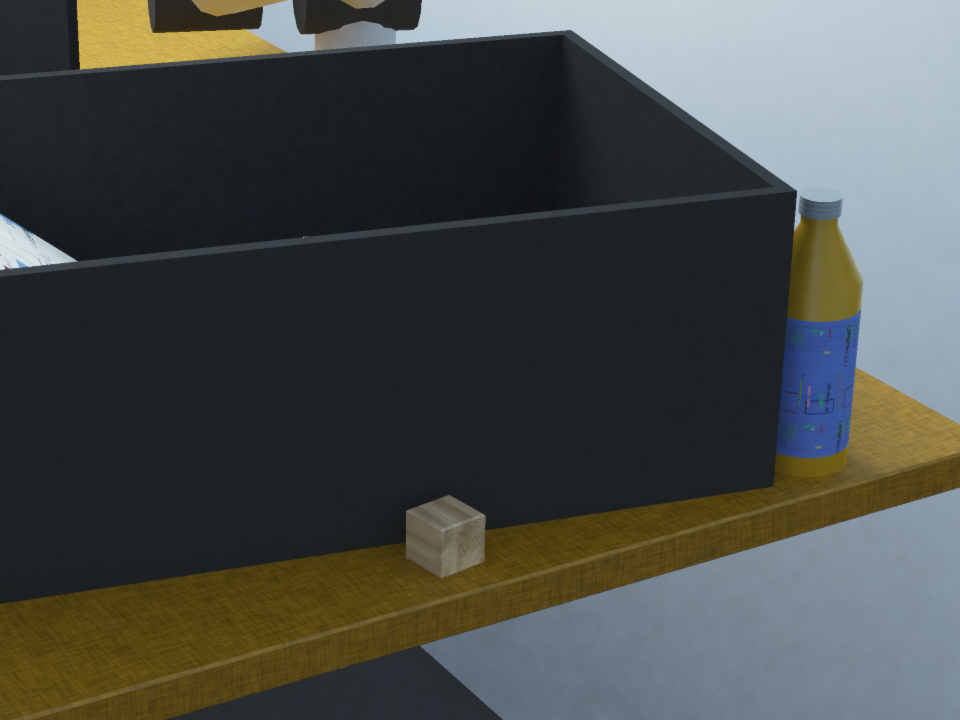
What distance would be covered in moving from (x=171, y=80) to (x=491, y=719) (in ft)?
4.400

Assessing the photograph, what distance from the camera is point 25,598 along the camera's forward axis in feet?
4.912

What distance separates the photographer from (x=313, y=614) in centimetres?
148.9

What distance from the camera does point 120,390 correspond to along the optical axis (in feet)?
4.802

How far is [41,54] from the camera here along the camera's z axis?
197.9cm

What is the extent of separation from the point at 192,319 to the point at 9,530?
0.175 meters

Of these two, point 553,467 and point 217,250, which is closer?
point 217,250

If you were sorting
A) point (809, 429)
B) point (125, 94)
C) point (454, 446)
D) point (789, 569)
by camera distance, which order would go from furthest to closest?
point (789, 569)
point (125, 94)
point (809, 429)
point (454, 446)

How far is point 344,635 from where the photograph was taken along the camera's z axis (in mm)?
1477

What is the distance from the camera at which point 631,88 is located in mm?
1790

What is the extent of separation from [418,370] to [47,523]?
254 mm

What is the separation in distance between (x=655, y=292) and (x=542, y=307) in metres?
0.080

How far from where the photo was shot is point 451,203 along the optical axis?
1931 mm

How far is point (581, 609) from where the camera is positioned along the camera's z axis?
2731 millimetres

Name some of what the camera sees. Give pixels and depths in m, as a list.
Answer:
- bottle (819, 341): 1.639 m

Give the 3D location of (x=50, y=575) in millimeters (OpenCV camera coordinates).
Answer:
(-271, 136, 1497)

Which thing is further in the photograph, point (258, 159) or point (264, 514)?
point (258, 159)

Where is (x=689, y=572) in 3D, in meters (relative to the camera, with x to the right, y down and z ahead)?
(0.222, 0.226, 2.521)
